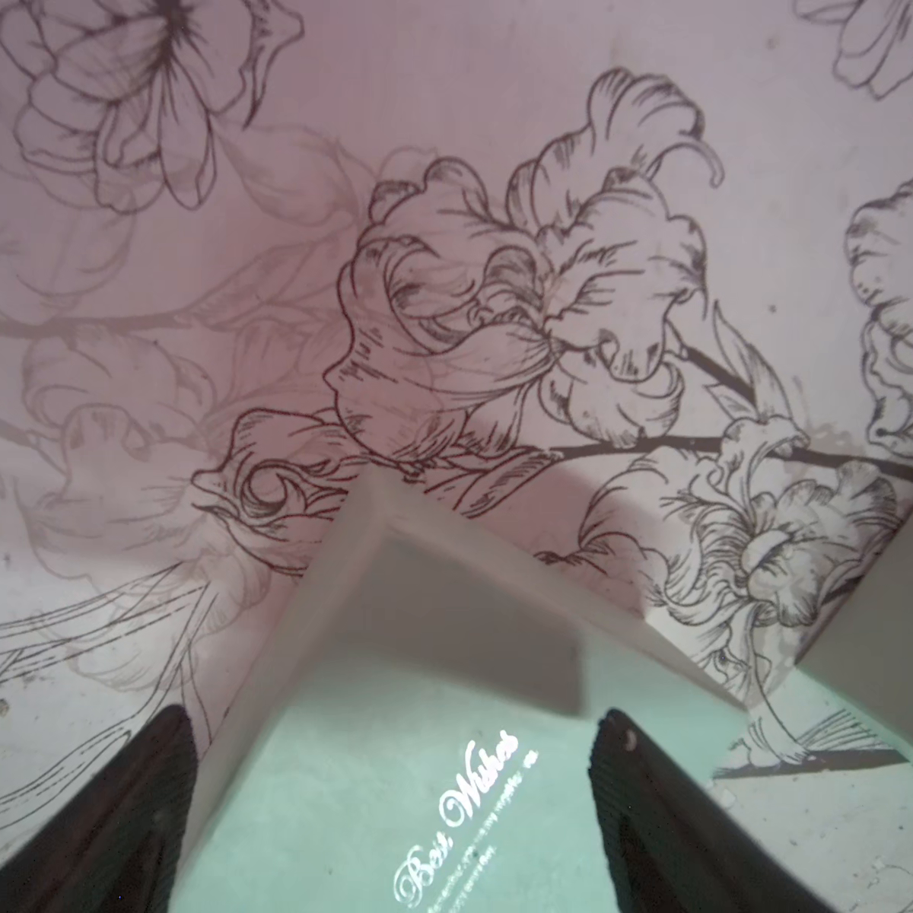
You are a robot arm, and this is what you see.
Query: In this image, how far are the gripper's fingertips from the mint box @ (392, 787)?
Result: The fingertips are 0.5 inches from the mint box @ (392, 787).
